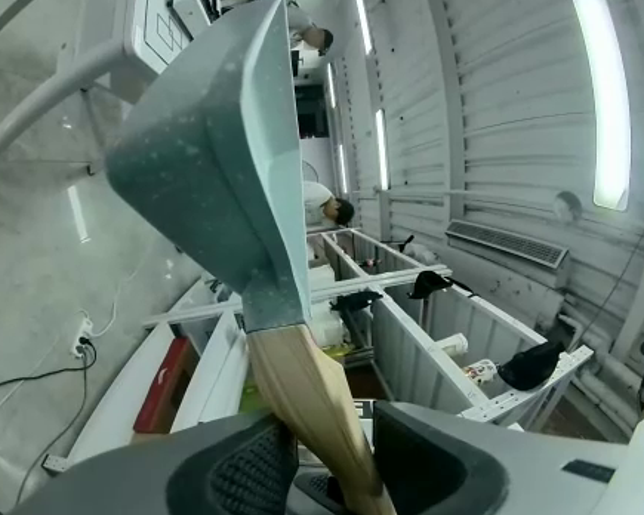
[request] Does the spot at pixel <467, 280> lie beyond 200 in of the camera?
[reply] no
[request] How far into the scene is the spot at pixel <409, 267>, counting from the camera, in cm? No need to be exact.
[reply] The spot at pixel <409, 267> sits 169 cm from the camera.
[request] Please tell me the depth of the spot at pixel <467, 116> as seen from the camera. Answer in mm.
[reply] The depth of the spot at pixel <467, 116> is 1964 mm.
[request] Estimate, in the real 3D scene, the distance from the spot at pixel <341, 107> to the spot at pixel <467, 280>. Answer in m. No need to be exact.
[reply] Taking depth into account, the spot at pixel <341, 107> and the spot at pixel <467, 280> are 4.85 m apart.
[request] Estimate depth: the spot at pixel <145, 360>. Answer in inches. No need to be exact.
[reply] In this image, the depth of the spot at pixel <145, 360> is roughly 36 in.
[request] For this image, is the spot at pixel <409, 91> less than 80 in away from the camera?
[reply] no
